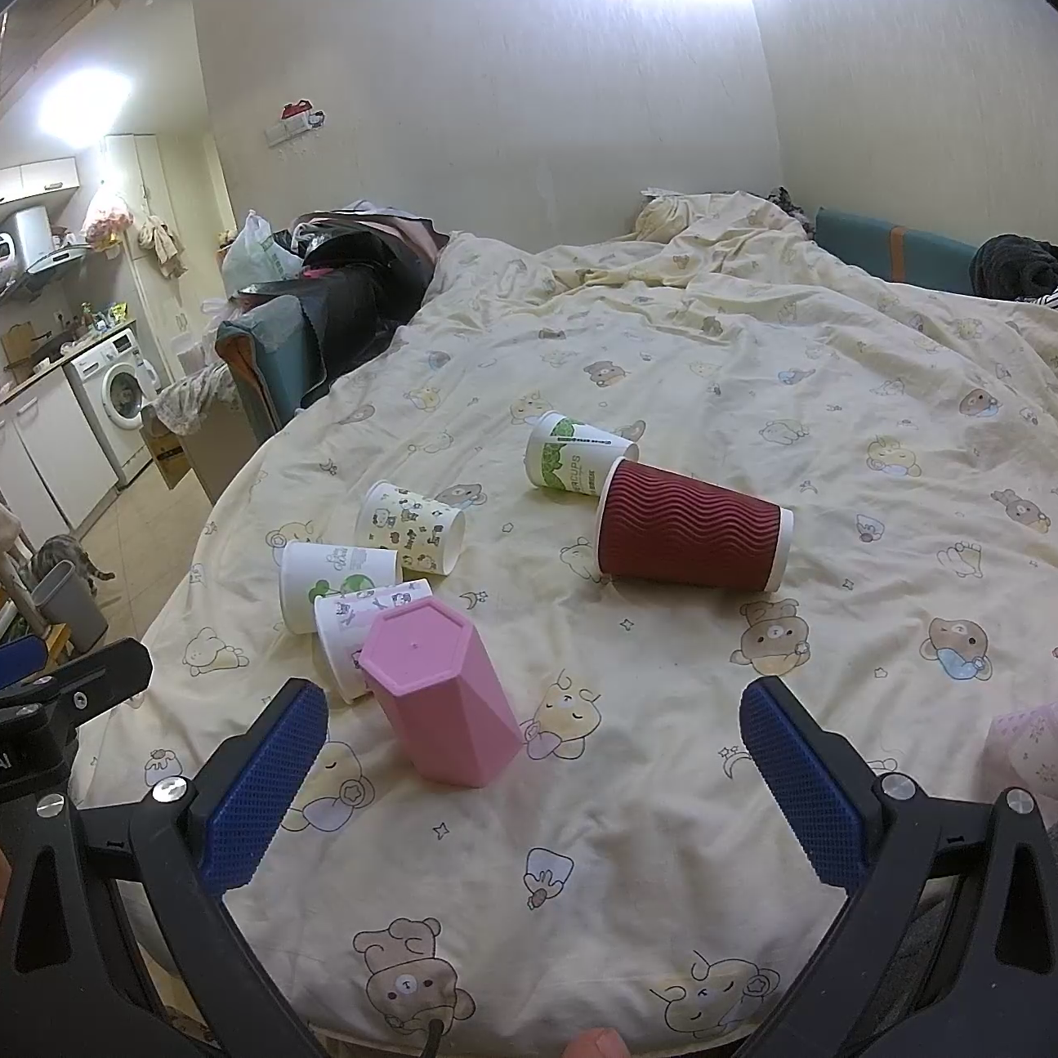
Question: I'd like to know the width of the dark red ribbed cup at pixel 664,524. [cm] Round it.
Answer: 7

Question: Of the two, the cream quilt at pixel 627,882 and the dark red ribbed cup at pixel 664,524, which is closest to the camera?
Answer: cream quilt

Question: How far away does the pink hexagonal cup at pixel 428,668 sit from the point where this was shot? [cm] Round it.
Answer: 20

